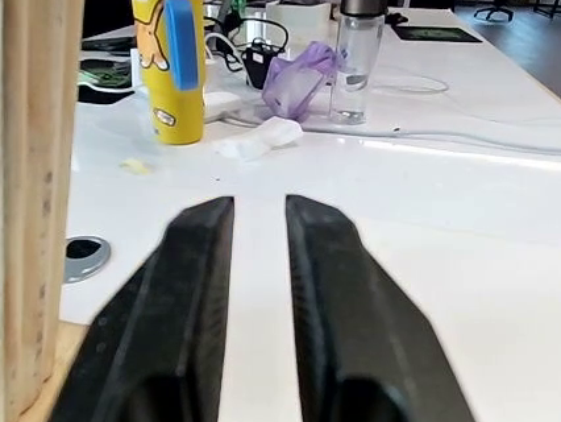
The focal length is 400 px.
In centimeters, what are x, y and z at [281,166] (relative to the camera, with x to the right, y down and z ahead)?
(0.0, -5.5, 49.1)

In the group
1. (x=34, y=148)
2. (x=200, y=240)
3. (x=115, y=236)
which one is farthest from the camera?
(x=115, y=236)

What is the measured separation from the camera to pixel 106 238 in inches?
13.74

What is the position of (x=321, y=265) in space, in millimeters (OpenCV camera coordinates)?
(7, 9, 70)

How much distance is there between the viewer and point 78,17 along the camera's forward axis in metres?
0.13

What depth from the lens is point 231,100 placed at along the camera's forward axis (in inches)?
24.78

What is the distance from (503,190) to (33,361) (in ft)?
1.54

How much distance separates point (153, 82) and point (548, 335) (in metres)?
0.47

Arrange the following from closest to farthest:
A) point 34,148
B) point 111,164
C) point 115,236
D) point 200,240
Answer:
point 200,240 → point 34,148 → point 115,236 → point 111,164

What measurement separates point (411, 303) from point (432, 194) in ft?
1.34

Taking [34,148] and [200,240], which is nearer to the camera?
[200,240]

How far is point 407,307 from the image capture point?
0.223ft

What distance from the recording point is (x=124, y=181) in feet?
1.44

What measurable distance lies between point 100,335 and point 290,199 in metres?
0.05

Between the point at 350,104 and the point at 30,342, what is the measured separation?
1.763ft

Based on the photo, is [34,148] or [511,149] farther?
[511,149]

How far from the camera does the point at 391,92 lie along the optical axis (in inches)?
29.77

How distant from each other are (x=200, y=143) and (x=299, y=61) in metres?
0.20

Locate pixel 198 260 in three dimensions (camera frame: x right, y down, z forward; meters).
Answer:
(-0.014, 0.009, 0.069)

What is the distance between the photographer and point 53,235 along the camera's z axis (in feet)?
0.53

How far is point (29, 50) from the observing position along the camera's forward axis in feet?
0.38

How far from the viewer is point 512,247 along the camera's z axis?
37.5cm

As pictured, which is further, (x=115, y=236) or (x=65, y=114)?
(x=115, y=236)
